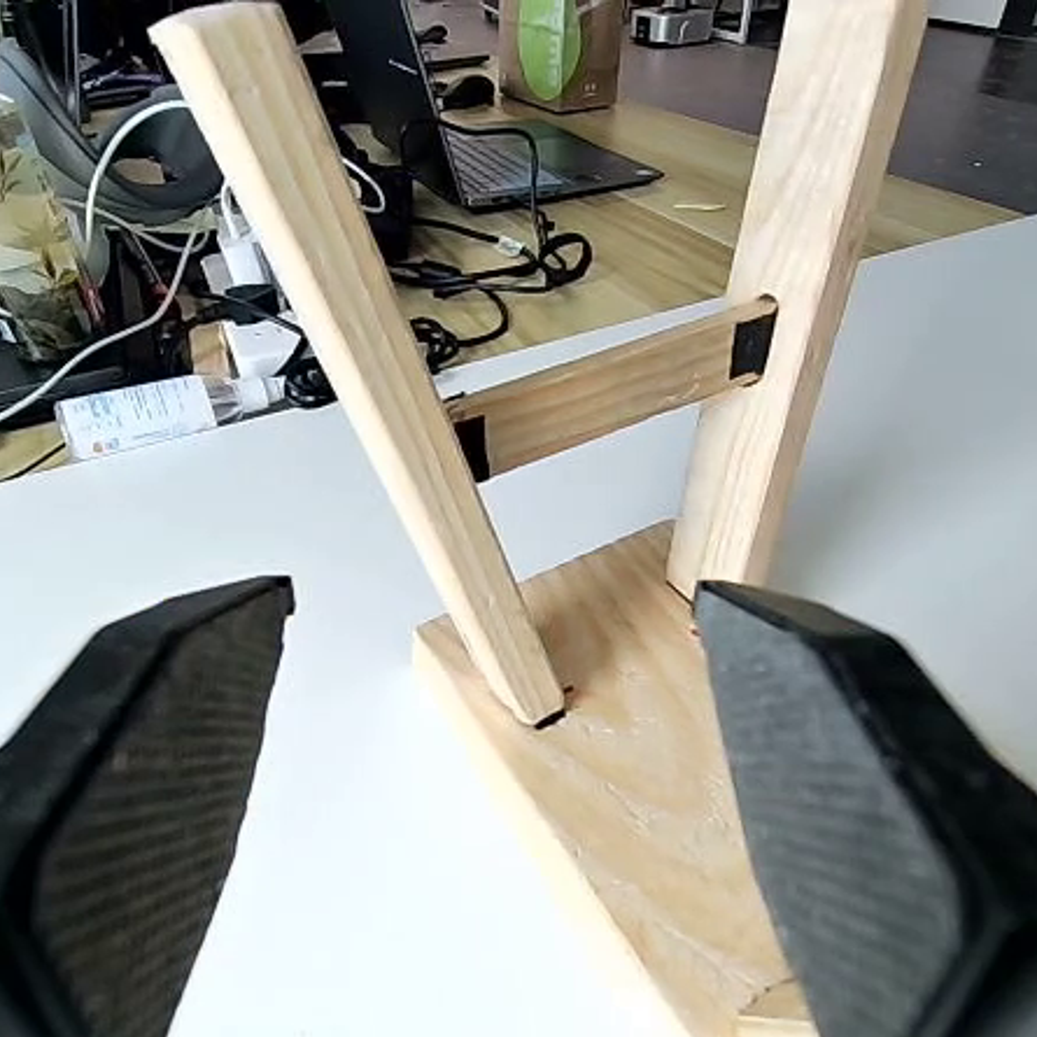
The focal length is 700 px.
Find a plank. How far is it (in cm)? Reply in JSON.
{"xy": [849, 57], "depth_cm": 17.1}
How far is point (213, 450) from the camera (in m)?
0.442
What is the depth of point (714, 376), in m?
0.223
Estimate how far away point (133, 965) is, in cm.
6.2
